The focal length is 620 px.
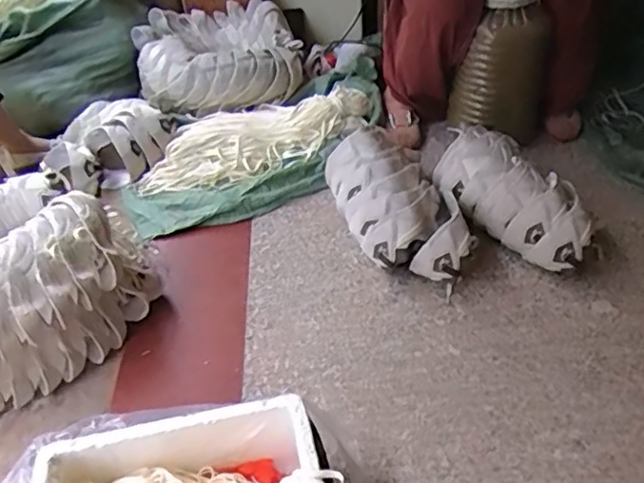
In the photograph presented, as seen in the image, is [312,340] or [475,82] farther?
[475,82]

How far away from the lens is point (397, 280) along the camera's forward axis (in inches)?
45.14

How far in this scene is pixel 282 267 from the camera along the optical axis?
1195 mm

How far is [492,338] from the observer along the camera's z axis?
41.13 inches

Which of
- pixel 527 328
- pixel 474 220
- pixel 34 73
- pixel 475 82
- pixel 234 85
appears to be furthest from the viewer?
pixel 34 73

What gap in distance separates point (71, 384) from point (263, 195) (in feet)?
1.758

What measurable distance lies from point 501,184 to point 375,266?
27.4 cm

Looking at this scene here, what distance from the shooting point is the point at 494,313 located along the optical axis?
3.558 ft

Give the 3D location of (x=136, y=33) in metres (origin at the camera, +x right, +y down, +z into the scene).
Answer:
(-0.442, -0.495, 1.470)

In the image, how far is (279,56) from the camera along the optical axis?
1517 millimetres

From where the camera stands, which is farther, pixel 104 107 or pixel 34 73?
pixel 34 73

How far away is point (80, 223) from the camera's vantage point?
3.323ft

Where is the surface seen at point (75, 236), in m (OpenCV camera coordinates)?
(-0.405, -0.009, 1.013)

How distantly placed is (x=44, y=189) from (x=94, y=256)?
193mm

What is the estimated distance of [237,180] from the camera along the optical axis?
138.0 cm

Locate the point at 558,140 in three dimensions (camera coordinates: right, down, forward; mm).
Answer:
(533, -228, 1412)

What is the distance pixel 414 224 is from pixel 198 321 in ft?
1.387

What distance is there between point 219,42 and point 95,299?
0.801 m

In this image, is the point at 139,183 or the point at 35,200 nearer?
the point at 35,200

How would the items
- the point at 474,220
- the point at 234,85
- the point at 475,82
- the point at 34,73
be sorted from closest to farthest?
the point at 474,220 → the point at 475,82 → the point at 234,85 → the point at 34,73

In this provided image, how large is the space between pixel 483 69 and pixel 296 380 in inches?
29.84

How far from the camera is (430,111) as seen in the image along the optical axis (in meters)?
1.431

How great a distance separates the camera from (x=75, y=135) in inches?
57.16
